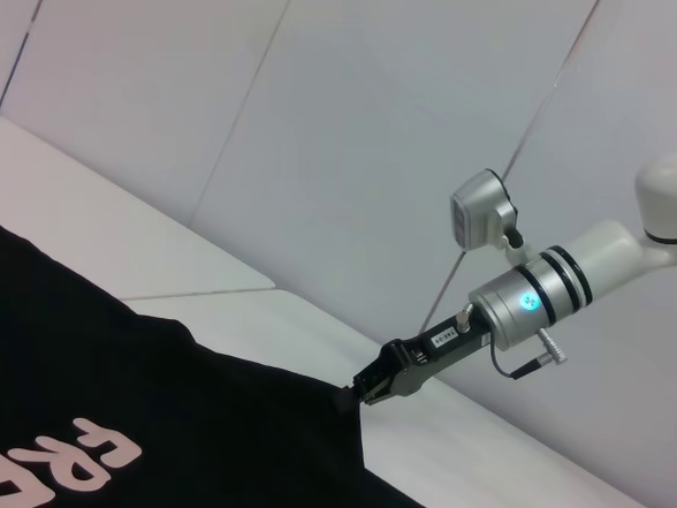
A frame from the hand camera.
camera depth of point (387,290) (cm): 89.5
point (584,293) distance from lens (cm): 57.1
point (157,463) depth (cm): 40.8
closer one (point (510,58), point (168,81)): point (510,58)
